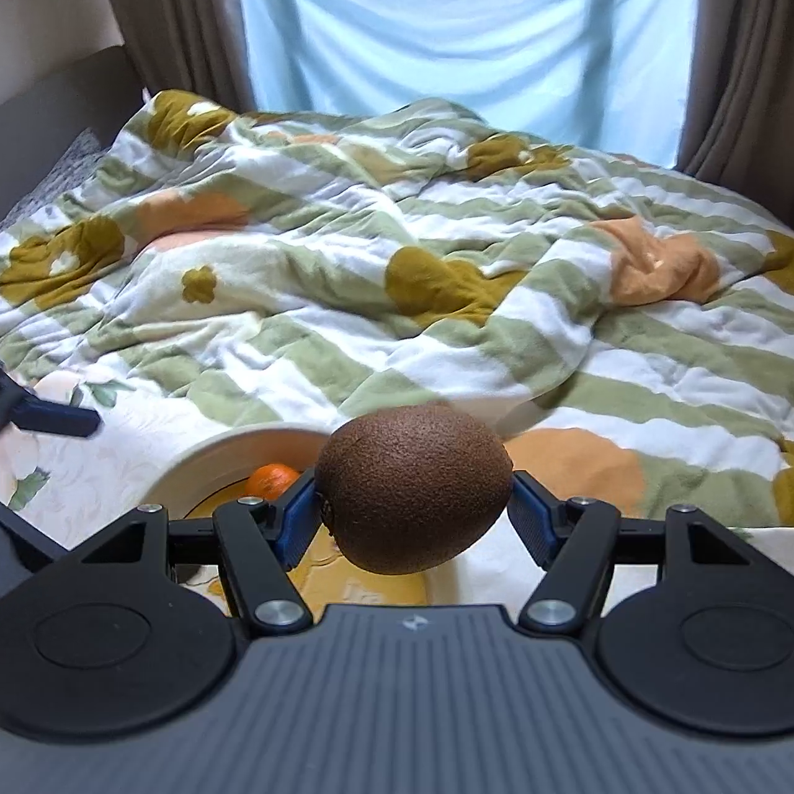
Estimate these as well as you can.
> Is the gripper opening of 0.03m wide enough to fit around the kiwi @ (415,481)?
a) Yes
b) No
b)
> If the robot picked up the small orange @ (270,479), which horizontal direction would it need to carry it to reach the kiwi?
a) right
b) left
a)
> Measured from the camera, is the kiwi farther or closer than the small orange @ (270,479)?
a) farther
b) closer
b)
